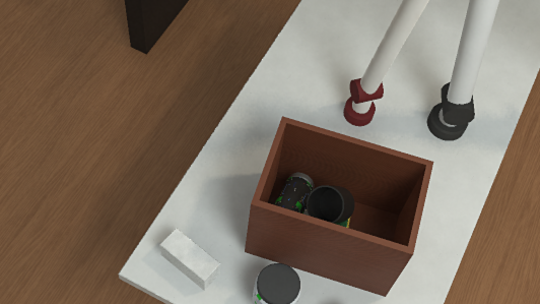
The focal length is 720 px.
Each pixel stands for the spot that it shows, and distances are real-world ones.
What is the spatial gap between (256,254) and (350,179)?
24.8 cm

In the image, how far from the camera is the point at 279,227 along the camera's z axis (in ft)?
4.358

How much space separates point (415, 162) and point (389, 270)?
210 mm

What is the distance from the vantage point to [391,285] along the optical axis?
1.394 metres

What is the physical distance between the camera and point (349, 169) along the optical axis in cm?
145.0

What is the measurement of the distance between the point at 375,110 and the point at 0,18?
160.4 cm

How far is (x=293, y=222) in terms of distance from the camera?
129.4cm

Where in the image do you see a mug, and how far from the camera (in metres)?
(330,203), 1.427 metres

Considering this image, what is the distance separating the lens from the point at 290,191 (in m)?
1.446

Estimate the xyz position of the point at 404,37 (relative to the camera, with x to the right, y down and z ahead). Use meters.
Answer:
(0.250, -0.213, 1.352)

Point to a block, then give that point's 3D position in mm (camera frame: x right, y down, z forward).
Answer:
(190,258), at (-155, 208, 1396)

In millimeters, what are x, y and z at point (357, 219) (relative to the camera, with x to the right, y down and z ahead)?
(187, 143, 1531)

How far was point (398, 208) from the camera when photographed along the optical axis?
59.93 inches

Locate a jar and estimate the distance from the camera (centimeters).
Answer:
(276, 292), 133.0 centimeters

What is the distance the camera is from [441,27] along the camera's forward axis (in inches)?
72.04

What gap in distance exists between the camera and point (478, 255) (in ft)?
7.516
